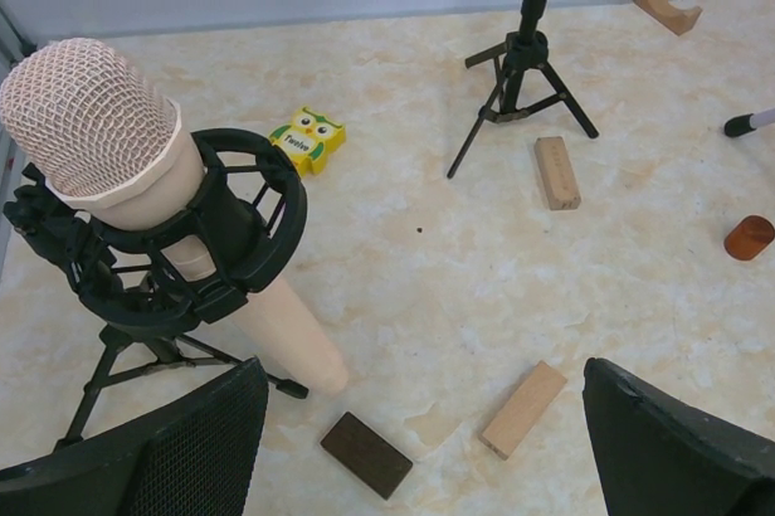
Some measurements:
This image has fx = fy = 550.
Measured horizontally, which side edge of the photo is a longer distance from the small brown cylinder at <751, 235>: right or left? left
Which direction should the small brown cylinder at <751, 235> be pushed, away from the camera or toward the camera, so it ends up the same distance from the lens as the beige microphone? toward the camera
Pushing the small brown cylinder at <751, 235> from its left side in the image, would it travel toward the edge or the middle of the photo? the edge
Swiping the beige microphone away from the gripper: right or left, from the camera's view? left
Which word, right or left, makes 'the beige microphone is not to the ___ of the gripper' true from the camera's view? right
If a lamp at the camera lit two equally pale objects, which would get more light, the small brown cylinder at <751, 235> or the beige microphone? the beige microphone
